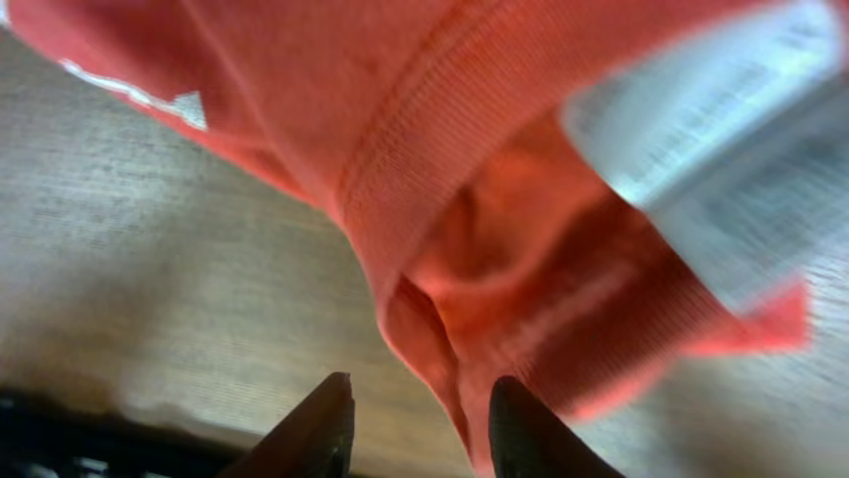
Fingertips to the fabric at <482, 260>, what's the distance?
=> Approximately 0.060 m.
